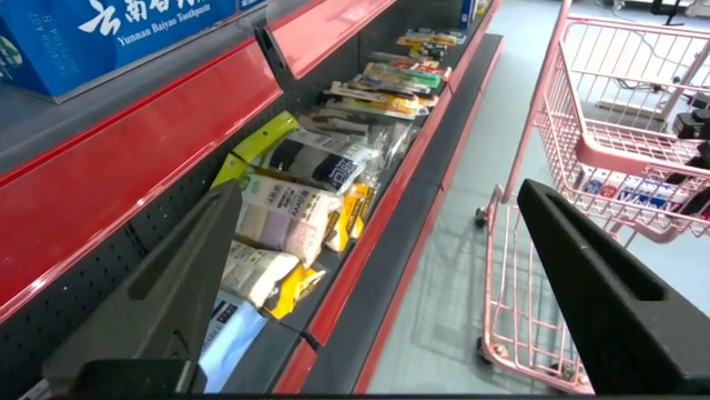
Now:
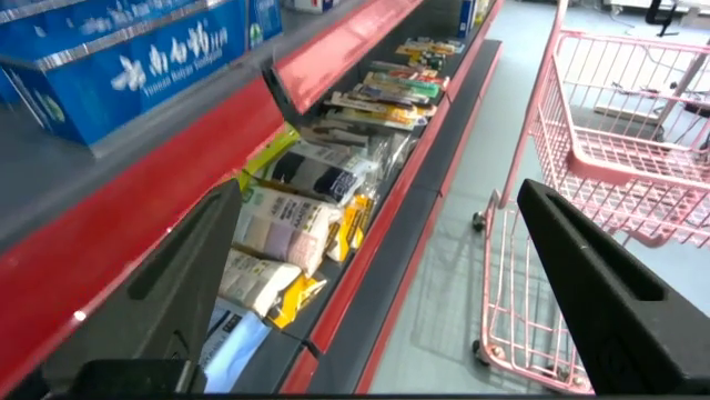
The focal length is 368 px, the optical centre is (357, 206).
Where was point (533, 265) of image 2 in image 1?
[536, 262]
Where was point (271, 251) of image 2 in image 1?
[267, 240]
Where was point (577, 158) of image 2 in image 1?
[588, 146]
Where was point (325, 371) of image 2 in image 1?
[324, 365]
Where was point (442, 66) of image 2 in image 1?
[443, 56]
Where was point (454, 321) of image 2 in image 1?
[455, 317]
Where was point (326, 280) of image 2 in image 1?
[325, 271]
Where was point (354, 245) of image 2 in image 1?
[354, 234]
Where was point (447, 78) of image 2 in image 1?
[449, 68]
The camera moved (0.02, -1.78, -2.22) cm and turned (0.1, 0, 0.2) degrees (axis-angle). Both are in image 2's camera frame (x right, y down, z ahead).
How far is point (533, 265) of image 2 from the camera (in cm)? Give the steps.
In image 1: (536, 262)
Lens distortion: small
Corrected for the turn = (536, 262) rotated by (-0.1, 0, -0.2) degrees = (536, 262)
Disparity in x = 536 - 533 = 3 px, too small to triangulate
Depth ~ 126.7 cm
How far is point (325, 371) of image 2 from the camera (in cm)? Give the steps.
In image 1: (324, 365)
Lens distortion: small
Corrected for the turn = (324, 365) rotated by (-0.1, 0, -0.2) degrees = (325, 366)
Disparity in y = 366 - 371 = -5 px, too small to triangulate
Depth ~ 88.4 cm
